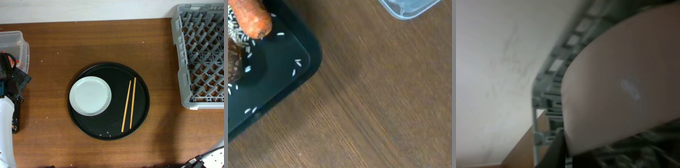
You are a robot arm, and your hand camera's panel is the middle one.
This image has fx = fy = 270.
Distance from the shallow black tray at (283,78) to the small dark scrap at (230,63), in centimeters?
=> 5 cm
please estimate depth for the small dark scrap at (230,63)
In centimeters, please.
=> 25 cm
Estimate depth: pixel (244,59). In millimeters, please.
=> 271 mm
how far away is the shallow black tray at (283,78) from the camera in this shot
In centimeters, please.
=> 28 cm
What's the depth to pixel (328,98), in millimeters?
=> 286 mm
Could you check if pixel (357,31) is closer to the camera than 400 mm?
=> Yes
